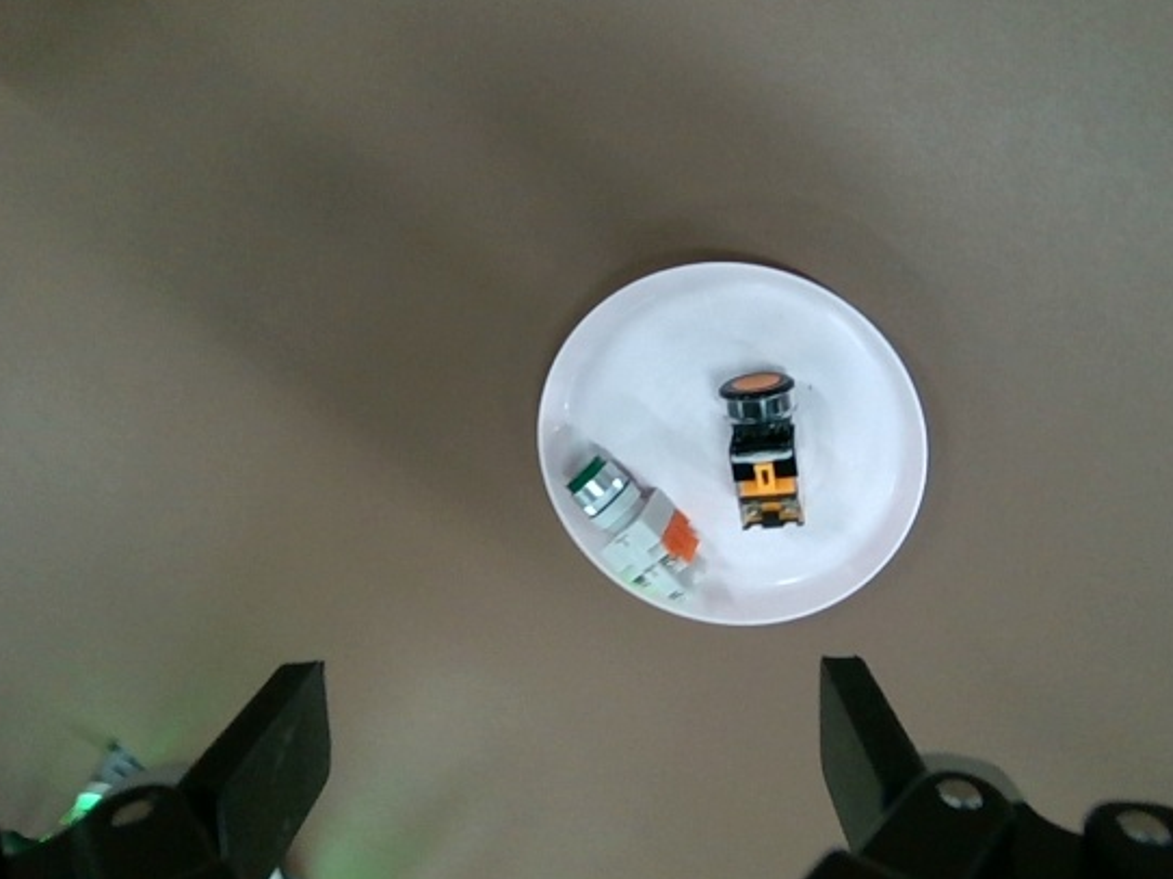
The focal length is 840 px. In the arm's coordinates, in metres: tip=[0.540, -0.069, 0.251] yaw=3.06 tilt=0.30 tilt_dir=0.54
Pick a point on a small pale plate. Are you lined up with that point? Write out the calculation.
Small pale plate: at (866, 414)
Where the gripper would land: (729, 347)
Gap right in the image: about 0.064 m
Gap up in the image: about -0.028 m
Image right, in the arm's axes = (cos(yaw), sin(yaw)) = (cos(3.06), sin(3.06)) = (-0.997, 0.082)
Image up, in the arm's axes = (-sin(yaw), cos(yaw)) = (-0.082, -0.997)
Move = gap right * image right + gap up * image up = 0.064 * (-0.997, 0.082) + (-0.028) * (-0.082, -0.997) = (-0.062, 0.033) m
Target = tip + move = (0.540, -0.069) + (-0.062, 0.033) = (0.478, -0.036) m
Distance to move = sqrt((-0.062)^2 + 0.033^2) = 0.070 m
Lined up (within 0.02 m)? 0.070 >= 0.02, so no
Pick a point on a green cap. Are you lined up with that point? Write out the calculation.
Green cap: at (626, 522)
Where the gripper would land: (729, 347)
Gap right in the image: about -0.046 m
Gap up in the image: about -0.086 m
Image right, in the arm's axes = (cos(yaw), sin(yaw)) = (cos(3.06), sin(3.06)) = (-0.997, 0.082)
Image up, in the arm's axes = (-sin(yaw), cos(yaw)) = (-0.082, -0.997)
Move = gap right * image right + gap up * image up = -0.046 * (-0.997, 0.082) + (-0.086) * (-0.082, -0.997) = (0.053, 0.082) m
Target = tip + move = (0.540, -0.069) + (0.053, 0.082) = (0.593, 0.013) m
Distance to move = sqrt(0.053^2 + 0.082^2) = 0.098 m
Lined up (within 0.02 m)? 0.098 >= 0.02, so no
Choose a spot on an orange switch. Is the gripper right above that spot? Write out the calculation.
Orange switch: at (758, 444)
Where the gripper would land: (729, 347)
Gap right in the image: about 0.018 m
Gap up in the image: about -0.037 m
Image right, in the arm's axes = (cos(yaw), sin(yaw)) = (cos(3.06), sin(3.06)) = (-0.997, 0.082)
Image up, in the arm's axes = (-sin(yaw), cos(yaw)) = (-0.082, -0.997)
Move = gap right * image right + gap up * image up = 0.018 * (-0.997, 0.082) + (-0.037) * (-0.082, -0.997) = (-0.015, 0.038) m
Target = tip + move = (0.540, -0.069) + (-0.015, 0.038) = (0.525, -0.031) m
Distance to move = sqrt((-0.015)^2 + 0.038^2) = 0.041 m
Lined up (within 0.02 m)? 0.041 >= 0.02, so no
